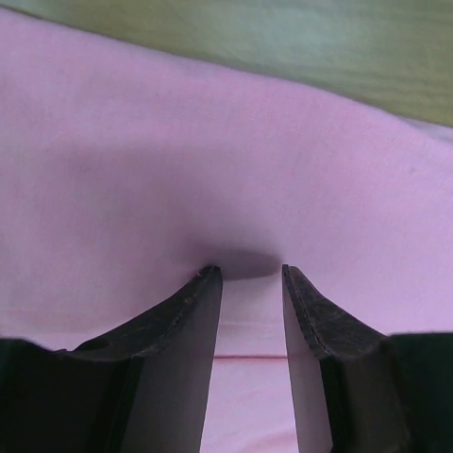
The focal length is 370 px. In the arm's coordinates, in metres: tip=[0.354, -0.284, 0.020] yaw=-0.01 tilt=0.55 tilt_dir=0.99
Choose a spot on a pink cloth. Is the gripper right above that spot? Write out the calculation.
Pink cloth: pixel (124, 167)
Where the gripper would land: (245, 265)
Gap right in the image ~ -0.041 m
Gap up in the image ~ 0.045 m
Image right, in the arm's axes = (cos(yaw), sin(yaw)) = (cos(-0.01), sin(-0.01)) = (1.000, -0.010)
Image up, in the arm's axes = (-sin(yaw), cos(yaw)) = (0.010, 1.000)
Move = gap right * image right + gap up * image up = -0.041 * (1.000, -0.010) + 0.045 * (0.010, 1.000) = (-0.041, 0.045) m
Target = tip + move = (0.354, -0.284) + (-0.041, 0.045) = (0.313, -0.239) m
Length of the move = sqrt((-0.041)**2 + 0.045**2) = 0.061 m
Lined up (within 0.02 m)? 0.061 >= 0.02, so no
